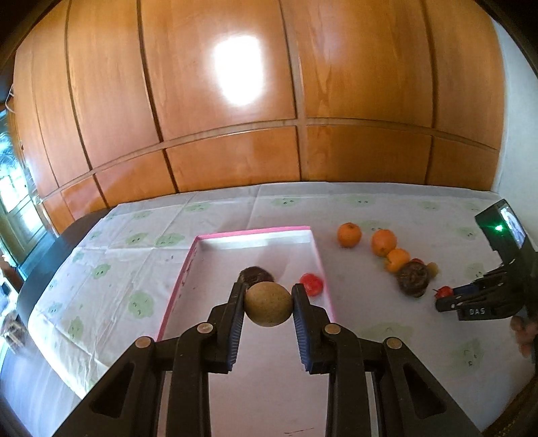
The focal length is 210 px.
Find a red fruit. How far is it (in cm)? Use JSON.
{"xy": [312, 284], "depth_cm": 23.7}
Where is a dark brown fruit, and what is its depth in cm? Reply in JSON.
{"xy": [413, 276], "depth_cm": 21.9}
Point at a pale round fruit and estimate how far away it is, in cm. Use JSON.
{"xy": [268, 302], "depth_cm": 9.6}
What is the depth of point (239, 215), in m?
0.43
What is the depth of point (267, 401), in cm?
15.2
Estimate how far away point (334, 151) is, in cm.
48.1
